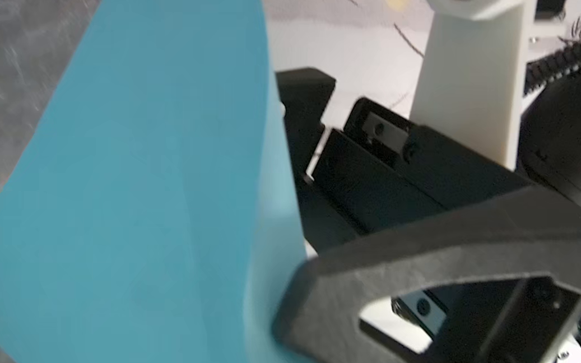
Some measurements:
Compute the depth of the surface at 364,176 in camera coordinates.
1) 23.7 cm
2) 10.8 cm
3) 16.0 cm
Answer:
3)
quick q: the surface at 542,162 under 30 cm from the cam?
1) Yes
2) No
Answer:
1)
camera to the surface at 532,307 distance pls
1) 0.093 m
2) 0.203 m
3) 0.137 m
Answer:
1)
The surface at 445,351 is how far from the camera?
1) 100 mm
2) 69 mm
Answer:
1)
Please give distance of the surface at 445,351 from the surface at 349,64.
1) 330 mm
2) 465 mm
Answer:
2)
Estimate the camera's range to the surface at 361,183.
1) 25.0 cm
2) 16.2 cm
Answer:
2)
